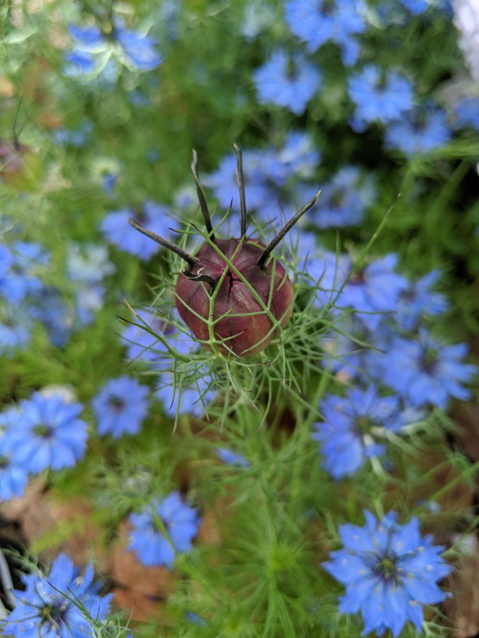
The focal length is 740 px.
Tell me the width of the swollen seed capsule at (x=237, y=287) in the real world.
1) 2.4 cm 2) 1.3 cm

1

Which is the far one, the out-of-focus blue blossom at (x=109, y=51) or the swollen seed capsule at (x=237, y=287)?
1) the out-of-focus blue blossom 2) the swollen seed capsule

1

